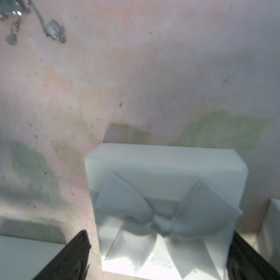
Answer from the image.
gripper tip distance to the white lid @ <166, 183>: 4 cm
